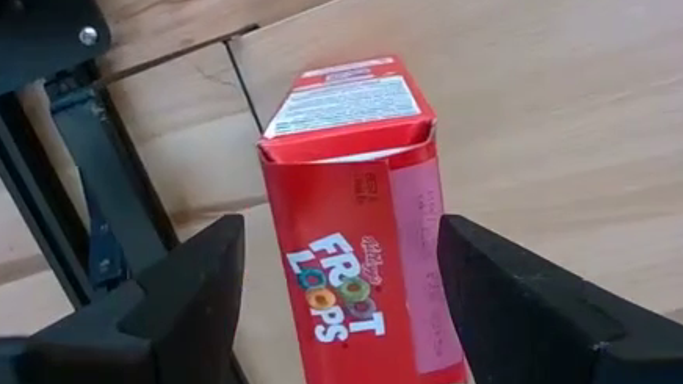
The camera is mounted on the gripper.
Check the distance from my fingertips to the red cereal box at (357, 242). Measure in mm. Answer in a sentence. From the fingertips, the distance to the red cereal box at (357, 242) comes to 4 mm.
